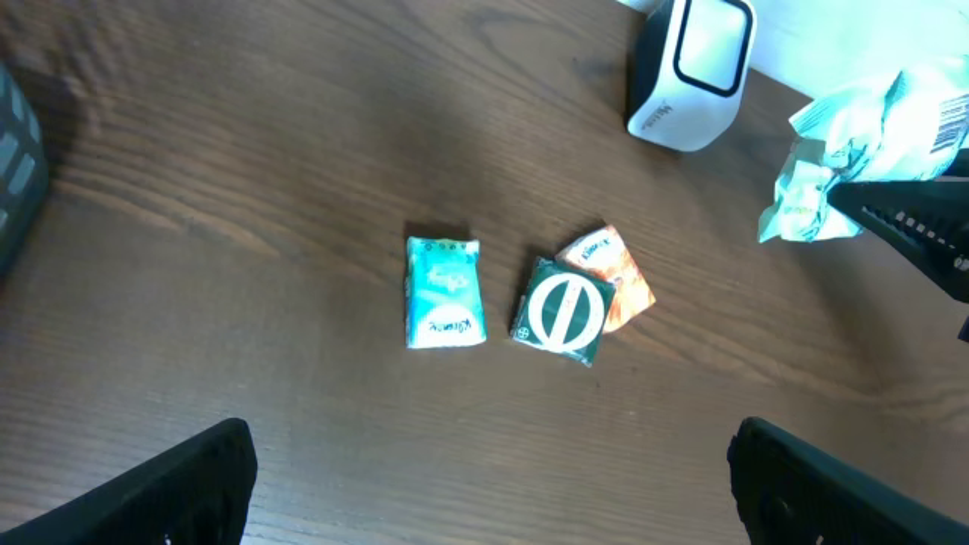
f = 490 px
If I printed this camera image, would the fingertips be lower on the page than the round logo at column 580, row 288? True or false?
True.
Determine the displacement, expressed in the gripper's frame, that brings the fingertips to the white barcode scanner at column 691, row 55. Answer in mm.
It's 172 millimetres right, 56 millimetres up and 385 millimetres forward in the gripper's frame.
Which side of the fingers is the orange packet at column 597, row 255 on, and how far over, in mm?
85 millimetres right.
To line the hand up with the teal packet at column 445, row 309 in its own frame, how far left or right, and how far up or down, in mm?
In the gripper's own frame, pointing the fingers straight at the teal packet at column 445, row 309 calls for a shift of 29 millimetres left and 95 millimetres down.
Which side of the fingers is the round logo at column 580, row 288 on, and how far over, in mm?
67 millimetres right.
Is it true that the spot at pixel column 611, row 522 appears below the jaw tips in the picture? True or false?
True.
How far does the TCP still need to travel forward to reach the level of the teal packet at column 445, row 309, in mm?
215 millimetres from the fingertips.
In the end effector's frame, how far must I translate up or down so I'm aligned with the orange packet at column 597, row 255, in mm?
The up/down move of the end effector in its own frame that lines it up with the orange packet at column 597, row 255 is 86 millimetres down.
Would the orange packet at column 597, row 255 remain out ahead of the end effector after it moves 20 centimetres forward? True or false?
True.
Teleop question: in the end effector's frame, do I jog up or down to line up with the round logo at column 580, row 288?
In the gripper frame, the vertical direction toward the round logo at column 580, row 288 is down.
